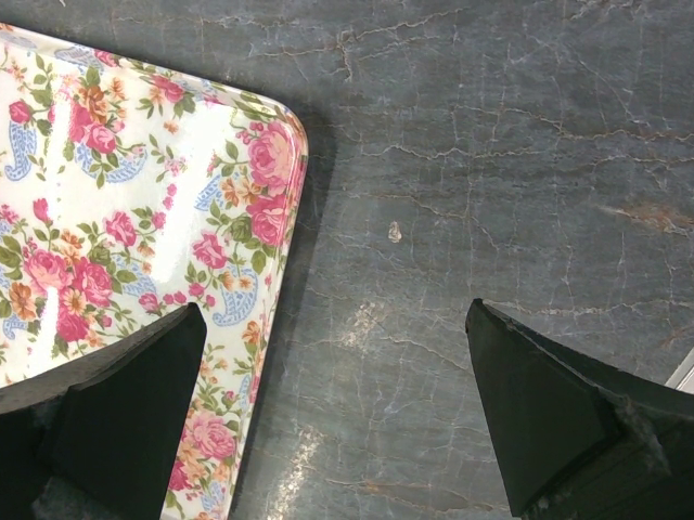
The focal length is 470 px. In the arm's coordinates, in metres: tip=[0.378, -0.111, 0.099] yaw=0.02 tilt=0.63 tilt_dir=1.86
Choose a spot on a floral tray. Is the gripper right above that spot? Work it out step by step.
Floral tray: pixel (116, 168)
Going straight down, the gripper lands at: (370, 245)
Gap right in the image ~ -0.137 m
Gap up in the image ~ 0.036 m
Image right, in the arm's axes = (cos(yaw), sin(yaw)) = (cos(0.02), sin(0.02)) = (1.000, 0.020)
Image up, in the arm's axes = (-sin(yaw), cos(yaw)) = (-0.020, 1.000)
Move = gap right * image right + gap up * image up = -0.137 * (1.000, 0.020) + 0.036 * (-0.020, 1.000) = (-0.138, 0.033) m
Target = tip + move = (0.378, -0.111) + (-0.138, 0.033) = (0.240, -0.078) m
Distance to move = sqrt((-0.138)**2 + 0.033**2) = 0.142 m
Lined up (within 0.02 m)? 0.142 >= 0.02, so no
